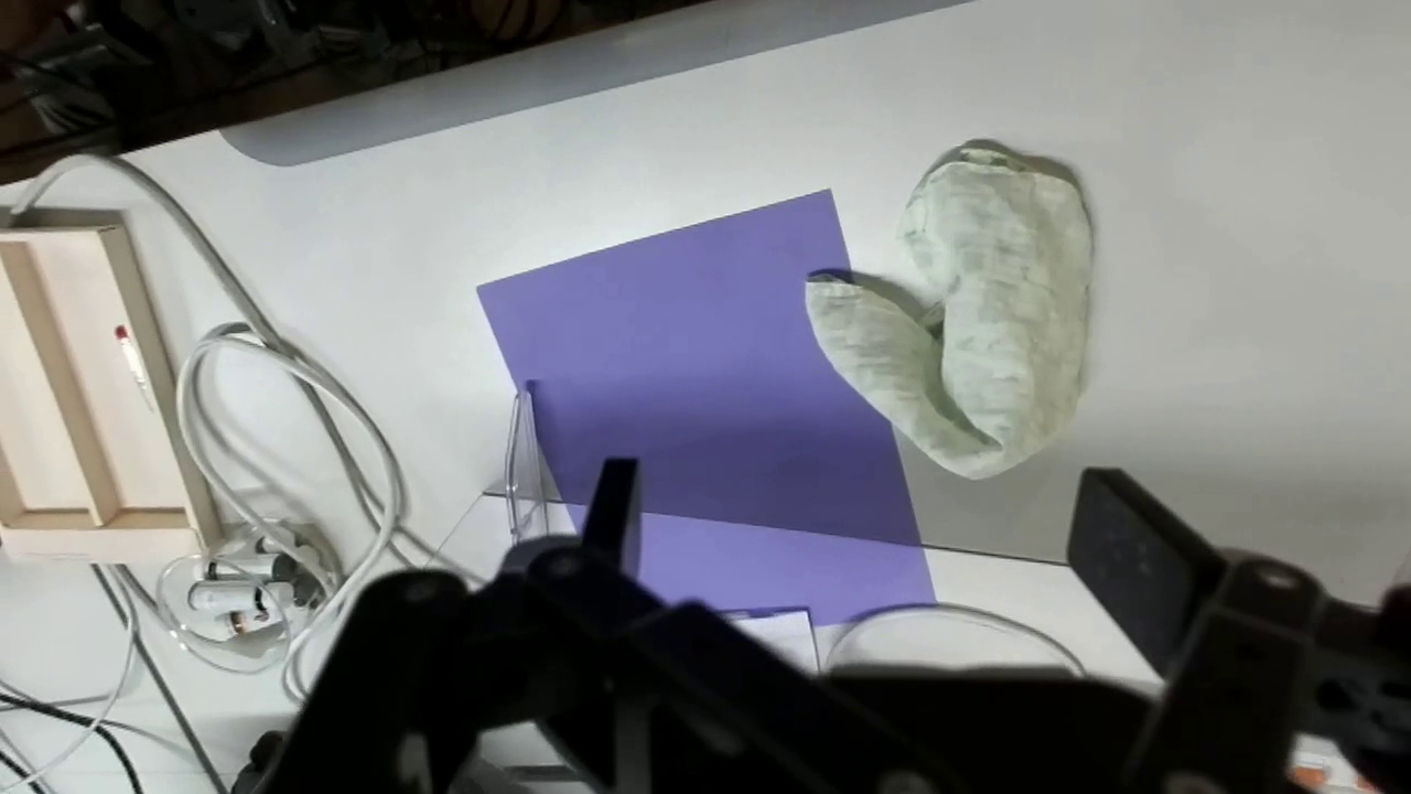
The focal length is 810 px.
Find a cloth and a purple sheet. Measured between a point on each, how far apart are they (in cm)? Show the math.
Cloth: at (967, 367), depth ≈ 45.1 cm
Purple sheet: at (654, 332), depth ≈ 56.7 cm
Difference in the image plane ≈ 18.5 cm
Depth difference = 56.7 - 45.1 = 11.6 cm
Total distance = √(difference in the image plane² + depth difference²) = √(18.5² + 11.6²) = 21.8 cm
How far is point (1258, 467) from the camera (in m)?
0.536
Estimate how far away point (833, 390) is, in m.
0.563
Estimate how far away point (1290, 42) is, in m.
0.440
